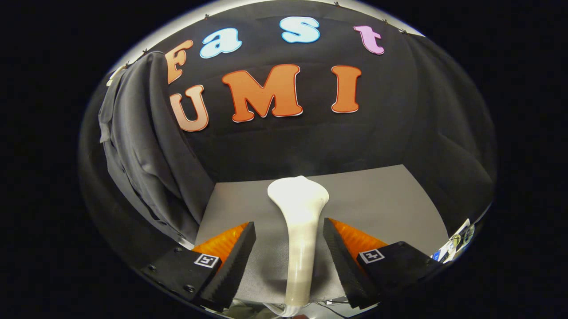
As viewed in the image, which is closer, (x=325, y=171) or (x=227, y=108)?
(x=227, y=108)

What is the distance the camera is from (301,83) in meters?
0.674

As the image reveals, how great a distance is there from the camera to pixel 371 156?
1.020 metres

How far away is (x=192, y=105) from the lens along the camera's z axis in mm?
666

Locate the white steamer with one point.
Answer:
(299, 221)

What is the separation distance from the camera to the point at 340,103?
2.493 ft

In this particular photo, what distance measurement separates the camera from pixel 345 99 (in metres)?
0.742

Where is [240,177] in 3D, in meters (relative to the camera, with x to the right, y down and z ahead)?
(-0.366, 0.136, 1.058)

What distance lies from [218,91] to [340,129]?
2.640 feet

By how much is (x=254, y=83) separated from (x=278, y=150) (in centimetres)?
50.9

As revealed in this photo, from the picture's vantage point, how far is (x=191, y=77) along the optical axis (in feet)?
1.767

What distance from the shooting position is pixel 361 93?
2.346 feet

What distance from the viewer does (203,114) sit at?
71.9 centimetres

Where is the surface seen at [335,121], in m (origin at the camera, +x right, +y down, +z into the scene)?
(0.300, -0.294, 0.836)

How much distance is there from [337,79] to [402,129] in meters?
0.737

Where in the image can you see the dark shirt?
(142,146)

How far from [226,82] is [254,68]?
0.174 metres

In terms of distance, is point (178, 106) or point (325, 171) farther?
point (325, 171)
